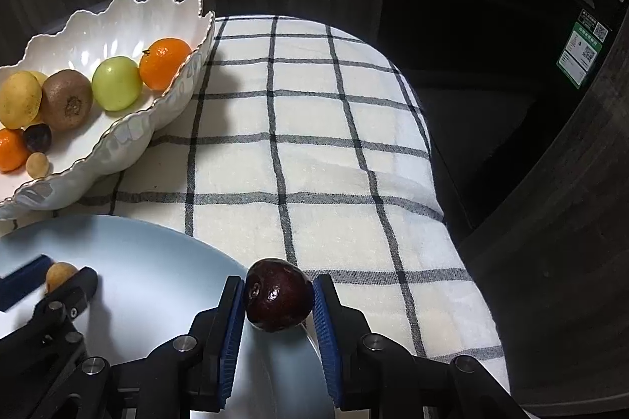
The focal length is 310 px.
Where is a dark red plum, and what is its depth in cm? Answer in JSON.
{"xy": [279, 302], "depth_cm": 10.6}
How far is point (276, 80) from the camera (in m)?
0.27
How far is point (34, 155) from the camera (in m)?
0.20
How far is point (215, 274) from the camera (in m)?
0.15
